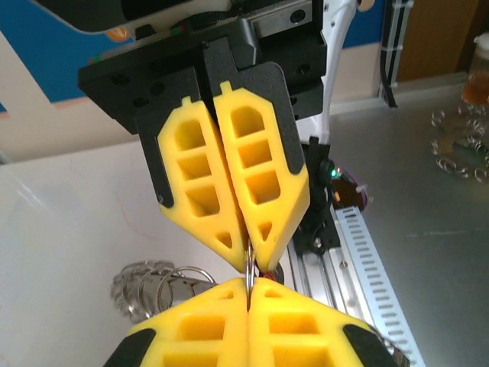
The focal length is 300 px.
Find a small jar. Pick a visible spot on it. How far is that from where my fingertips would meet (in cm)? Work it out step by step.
Where the fingertips would meet: pixel (249, 294), depth ~ 9.4 cm
Small jar: pixel (476, 88), depth ~ 62.6 cm
Ahead = object depth - fingertip depth = 62.6 - 9.4 = 53.2 cm
Right of the fingertips ~ 48.6 cm
Down from the fingertips ~ -23.4 cm
Total distance = sqrt(ahead**2 + right**2 + down**2) = sqrt(53.2**2 + 48.6**2 + (-23.4)**2) = 75.8 cm
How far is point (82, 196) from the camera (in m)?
0.65
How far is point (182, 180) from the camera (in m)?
0.10
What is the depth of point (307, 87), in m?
0.14
